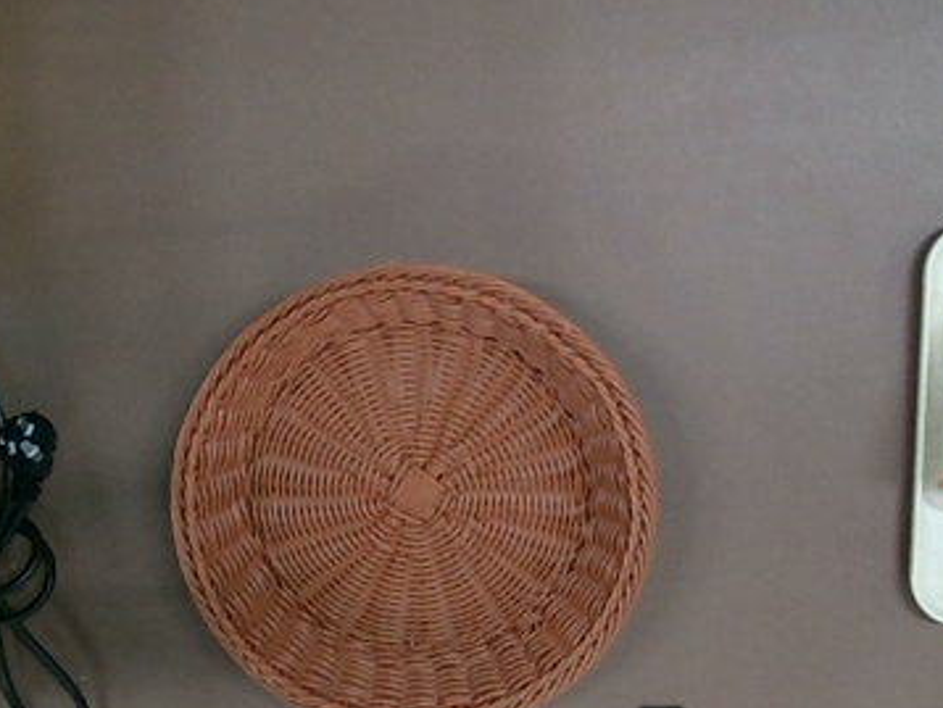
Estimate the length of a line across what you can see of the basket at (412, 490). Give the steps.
True size ~ 29.4 cm
Opposite edges: (172, 501), (657, 501)
Size in the image = 657 - 172 = 485 px
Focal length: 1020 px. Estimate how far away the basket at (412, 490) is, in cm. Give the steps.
Depth = focal length * true size / size in the image = 1020 * 29.4 / 485 = 61.8 cm
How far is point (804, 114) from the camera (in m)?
0.642
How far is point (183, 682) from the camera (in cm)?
69.6
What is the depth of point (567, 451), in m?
0.659
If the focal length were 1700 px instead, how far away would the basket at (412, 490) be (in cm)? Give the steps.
Depth = focal length * true size / size in the image = 1700 * 29.4 / 485 = 103.1 cm
